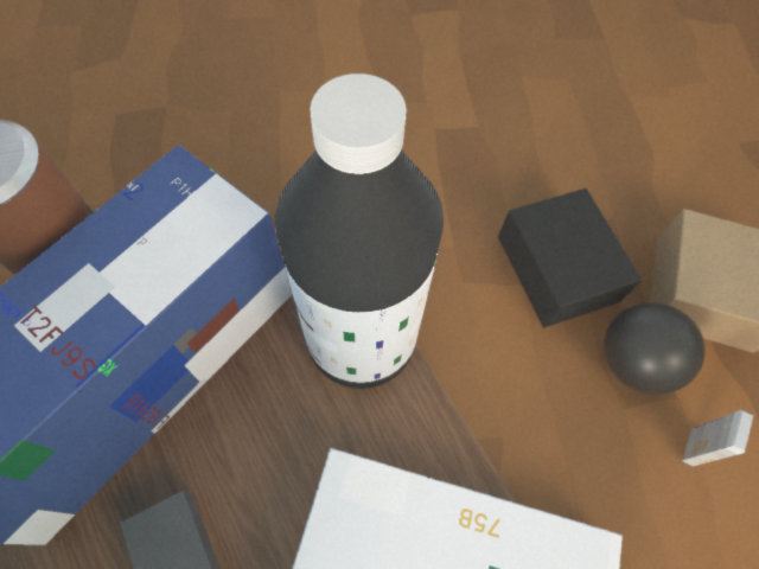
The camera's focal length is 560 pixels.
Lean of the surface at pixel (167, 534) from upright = 90°
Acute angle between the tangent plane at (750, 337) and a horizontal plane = 90°
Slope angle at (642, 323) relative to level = 38°
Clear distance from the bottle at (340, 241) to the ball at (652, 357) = 11.2 centimeters
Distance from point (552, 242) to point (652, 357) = 9.0 centimeters
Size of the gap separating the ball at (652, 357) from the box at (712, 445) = 2.3 centimeters
